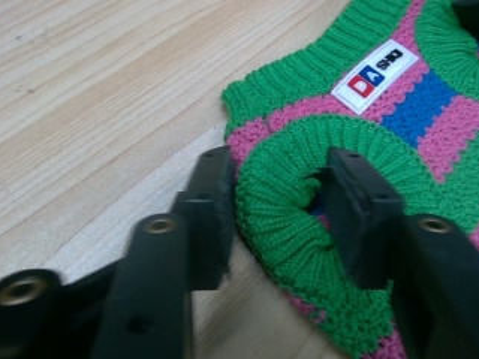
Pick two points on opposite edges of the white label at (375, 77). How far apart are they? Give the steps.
Actual size ≈ 1.5 cm
Edge pixels: (361, 61), (386, 88)
Size in the image = √((386 − 361)² + (88 − 61)²) = 37 px
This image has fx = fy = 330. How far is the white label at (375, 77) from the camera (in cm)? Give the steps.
Distance from the camera = focal length × actual size ÷ size in the image = 330 × 1.5 ÷ 37 = 13.4 cm
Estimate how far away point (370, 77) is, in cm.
12.7
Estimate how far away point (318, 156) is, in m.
0.101
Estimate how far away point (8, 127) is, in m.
0.121
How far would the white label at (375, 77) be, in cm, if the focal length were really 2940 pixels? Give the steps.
Distance from the camera = focal length × actual size ÷ size in the image = 2940 × 1.5 ÷ 37 = 119.2 cm
